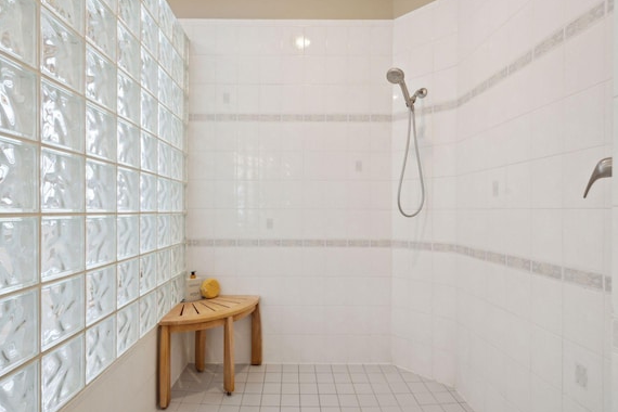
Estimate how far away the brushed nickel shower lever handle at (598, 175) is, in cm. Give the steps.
Opposite edges: (604, 157), (585, 198)
Real size ≈ 11.0 cm
Size in pixels = sqrt((604 - 585)^2 + (198 - 157)^2) = 45 px
Focal length ≈ 340 px
Distance from the camera = focal length * real size / size in pixels = 340 * 11.0 / 45 = 83.1 cm
